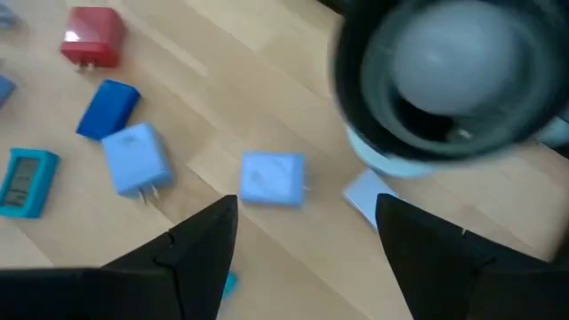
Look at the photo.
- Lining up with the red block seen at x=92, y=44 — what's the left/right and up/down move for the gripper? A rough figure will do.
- Translate 20 cm left and 6 cm up.
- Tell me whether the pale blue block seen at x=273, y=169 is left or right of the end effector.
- Easy: left.
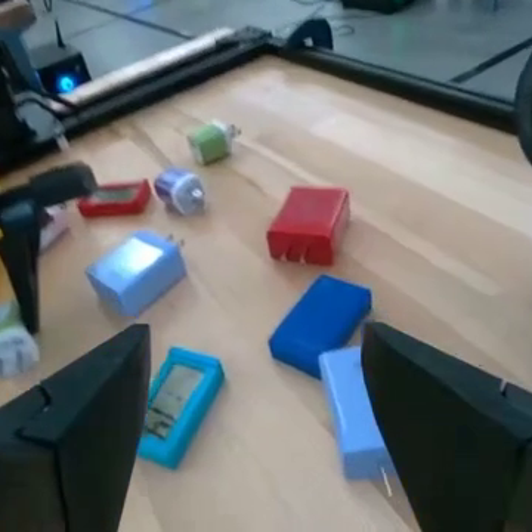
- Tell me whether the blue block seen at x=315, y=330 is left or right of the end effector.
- Easy: right.
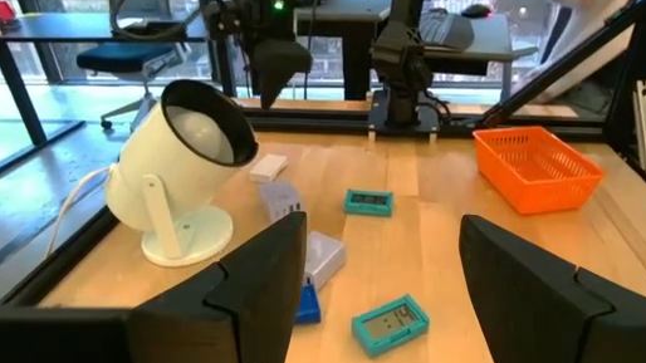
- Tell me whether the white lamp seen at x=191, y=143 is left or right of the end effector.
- Easy: left.
